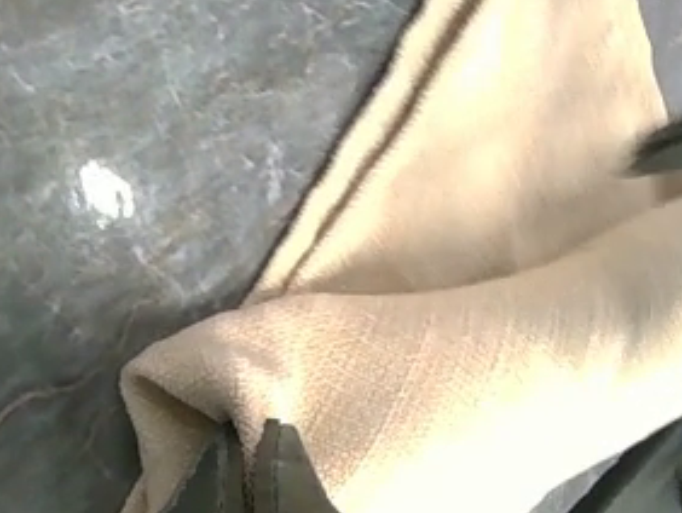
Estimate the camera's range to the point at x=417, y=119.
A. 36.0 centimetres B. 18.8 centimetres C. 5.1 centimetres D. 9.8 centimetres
B
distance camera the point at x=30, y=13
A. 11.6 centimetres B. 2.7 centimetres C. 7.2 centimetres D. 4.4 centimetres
A
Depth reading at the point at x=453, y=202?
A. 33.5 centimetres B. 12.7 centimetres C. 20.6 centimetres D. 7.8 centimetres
C
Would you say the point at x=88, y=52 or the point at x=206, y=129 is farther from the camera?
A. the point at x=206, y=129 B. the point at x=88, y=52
A
